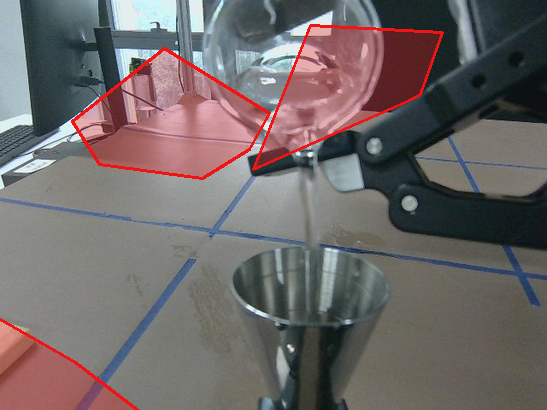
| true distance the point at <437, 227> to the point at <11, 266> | 21 inches |
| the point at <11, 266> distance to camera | 19 inches |
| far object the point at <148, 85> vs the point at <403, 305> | the point at <148, 85> |
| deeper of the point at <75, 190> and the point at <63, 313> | the point at <75, 190> |
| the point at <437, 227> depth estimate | 5 inches |
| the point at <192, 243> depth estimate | 21 inches |
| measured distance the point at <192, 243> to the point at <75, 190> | 11 inches |
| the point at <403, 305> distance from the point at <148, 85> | 44 inches |
